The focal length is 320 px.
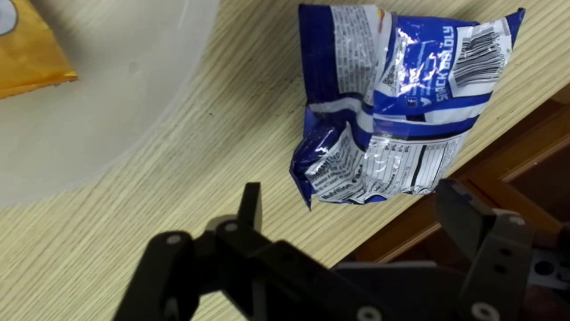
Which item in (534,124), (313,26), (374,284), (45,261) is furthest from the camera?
(534,124)

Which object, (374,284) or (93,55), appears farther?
(93,55)

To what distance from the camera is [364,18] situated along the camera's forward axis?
0.134 metres

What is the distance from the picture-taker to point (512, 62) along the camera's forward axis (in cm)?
22.0

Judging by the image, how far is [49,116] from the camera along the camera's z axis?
0.511 ft

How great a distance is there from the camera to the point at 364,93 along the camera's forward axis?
0.472 ft

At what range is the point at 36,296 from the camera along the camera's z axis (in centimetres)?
25.8

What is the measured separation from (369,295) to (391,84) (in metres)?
0.123

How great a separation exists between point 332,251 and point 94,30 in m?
0.234

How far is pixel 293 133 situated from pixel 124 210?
0.434 feet

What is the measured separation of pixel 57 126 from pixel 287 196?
0.151 m

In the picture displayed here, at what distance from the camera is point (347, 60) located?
13.2 cm

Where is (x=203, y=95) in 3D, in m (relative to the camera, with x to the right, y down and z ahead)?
(-0.052, -0.038, 0.201)

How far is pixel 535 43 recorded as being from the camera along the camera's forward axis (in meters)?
0.216

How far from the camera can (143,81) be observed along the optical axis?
0.176 meters

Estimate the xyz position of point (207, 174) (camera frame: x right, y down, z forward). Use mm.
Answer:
(-57, 12, 228)

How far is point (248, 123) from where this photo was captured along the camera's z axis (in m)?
0.214

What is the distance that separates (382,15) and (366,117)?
0.045 metres

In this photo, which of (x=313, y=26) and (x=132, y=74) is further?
(x=132, y=74)

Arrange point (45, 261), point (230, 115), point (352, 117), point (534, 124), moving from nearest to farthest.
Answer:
point (352, 117)
point (230, 115)
point (45, 261)
point (534, 124)

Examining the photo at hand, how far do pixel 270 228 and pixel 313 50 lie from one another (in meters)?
0.165

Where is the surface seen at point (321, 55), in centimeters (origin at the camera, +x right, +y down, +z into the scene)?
(1.4, -4.1, 13.3)

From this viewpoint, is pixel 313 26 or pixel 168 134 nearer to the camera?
pixel 313 26
